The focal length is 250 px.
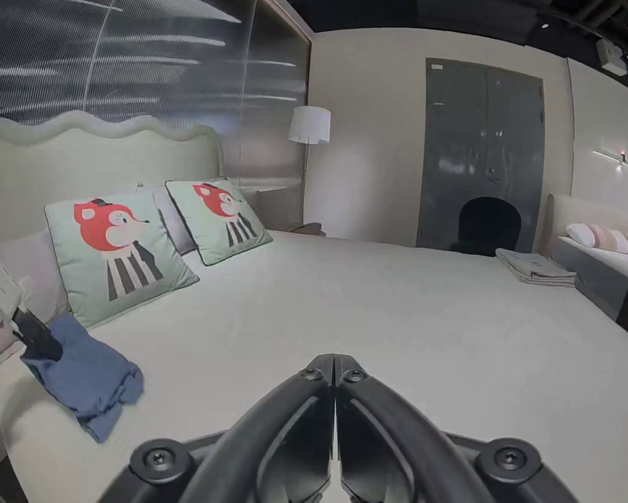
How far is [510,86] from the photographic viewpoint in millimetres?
1753

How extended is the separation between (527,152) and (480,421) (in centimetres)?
296.1

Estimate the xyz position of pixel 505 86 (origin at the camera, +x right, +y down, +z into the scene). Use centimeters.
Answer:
(204.3, -183.8, 178.3)

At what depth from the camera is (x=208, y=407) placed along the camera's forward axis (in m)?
0.31

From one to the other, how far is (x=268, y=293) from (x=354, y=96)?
2638mm

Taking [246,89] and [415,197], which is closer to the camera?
[246,89]

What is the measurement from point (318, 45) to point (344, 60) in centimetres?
43.8

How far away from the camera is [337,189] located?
2808mm

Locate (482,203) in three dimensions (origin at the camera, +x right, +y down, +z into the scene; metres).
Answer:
(1.284, -0.374, 1.596)

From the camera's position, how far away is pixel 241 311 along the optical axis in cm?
59.3

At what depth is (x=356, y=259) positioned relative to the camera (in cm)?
98.8

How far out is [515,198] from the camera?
6.907 feet

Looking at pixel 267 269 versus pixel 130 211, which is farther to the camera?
pixel 267 269

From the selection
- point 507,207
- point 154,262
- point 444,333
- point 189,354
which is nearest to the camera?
point 189,354

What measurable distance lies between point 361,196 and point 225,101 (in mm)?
1758

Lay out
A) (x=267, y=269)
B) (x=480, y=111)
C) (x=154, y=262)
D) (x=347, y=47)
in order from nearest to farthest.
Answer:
(x=154, y=262)
(x=267, y=269)
(x=480, y=111)
(x=347, y=47)

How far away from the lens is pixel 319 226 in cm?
203.0

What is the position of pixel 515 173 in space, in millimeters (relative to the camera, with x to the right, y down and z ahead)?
(2166, -863, 2029)

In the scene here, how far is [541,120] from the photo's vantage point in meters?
1.71

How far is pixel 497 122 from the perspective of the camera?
6.424ft

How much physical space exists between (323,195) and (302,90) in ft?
4.27

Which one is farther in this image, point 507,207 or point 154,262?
point 507,207

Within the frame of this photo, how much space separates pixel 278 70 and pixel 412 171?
1758 mm
